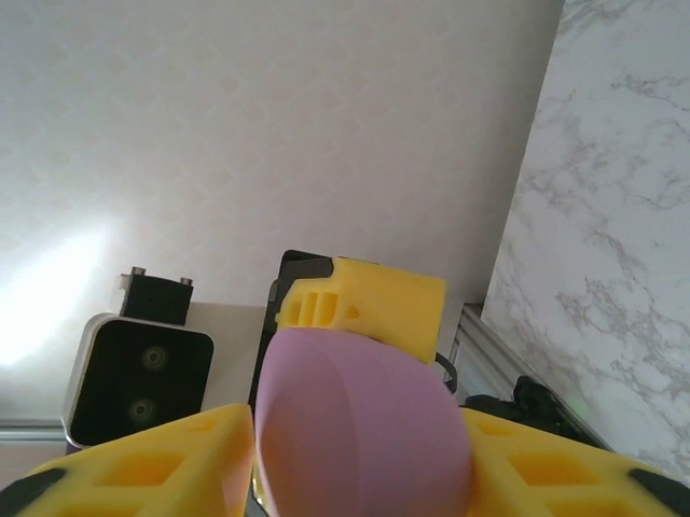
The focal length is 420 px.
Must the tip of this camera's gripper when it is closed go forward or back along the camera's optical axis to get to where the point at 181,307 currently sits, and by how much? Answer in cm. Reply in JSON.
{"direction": "forward", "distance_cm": 6.7}

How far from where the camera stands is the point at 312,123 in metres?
0.639

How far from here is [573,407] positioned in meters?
0.502

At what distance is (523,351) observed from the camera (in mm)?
607

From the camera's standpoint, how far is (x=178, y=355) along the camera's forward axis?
5.79 inches

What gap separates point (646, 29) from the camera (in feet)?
1.477

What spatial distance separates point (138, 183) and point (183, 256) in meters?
0.128

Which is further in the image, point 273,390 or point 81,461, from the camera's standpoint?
point 273,390

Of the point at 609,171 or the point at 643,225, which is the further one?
the point at 609,171

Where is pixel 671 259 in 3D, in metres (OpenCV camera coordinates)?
(0.311, 0.001, 0.399)

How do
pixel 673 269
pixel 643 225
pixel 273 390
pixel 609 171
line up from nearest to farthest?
pixel 273 390 → pixel 673 269 → pixel 643 225 → pixel 609 171

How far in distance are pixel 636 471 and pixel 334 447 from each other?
0.152 ft

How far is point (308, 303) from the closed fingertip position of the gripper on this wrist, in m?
0.045

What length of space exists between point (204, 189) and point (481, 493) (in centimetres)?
63.8

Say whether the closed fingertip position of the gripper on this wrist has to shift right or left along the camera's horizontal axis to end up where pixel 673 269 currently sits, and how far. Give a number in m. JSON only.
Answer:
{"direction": "right", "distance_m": 0.309}

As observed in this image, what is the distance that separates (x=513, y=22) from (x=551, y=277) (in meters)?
0.402

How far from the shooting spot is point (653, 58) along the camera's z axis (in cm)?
43.8

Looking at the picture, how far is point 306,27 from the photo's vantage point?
59.8 cm

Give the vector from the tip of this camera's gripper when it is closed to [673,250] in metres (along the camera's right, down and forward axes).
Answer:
(0.310, -0.043, 0.304)

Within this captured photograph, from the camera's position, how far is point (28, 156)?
1.914 feet

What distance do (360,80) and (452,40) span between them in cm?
15.5

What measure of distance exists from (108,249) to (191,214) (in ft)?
0.448

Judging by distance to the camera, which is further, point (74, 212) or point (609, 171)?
point (74, 212)

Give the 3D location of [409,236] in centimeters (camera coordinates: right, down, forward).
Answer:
(10.7, -3.8, 72.6)

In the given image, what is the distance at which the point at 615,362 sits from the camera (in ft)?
1.477

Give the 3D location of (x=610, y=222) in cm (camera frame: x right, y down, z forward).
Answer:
(29.9, -4.1, 47.4)

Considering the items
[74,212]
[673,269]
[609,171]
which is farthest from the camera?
[74,212]
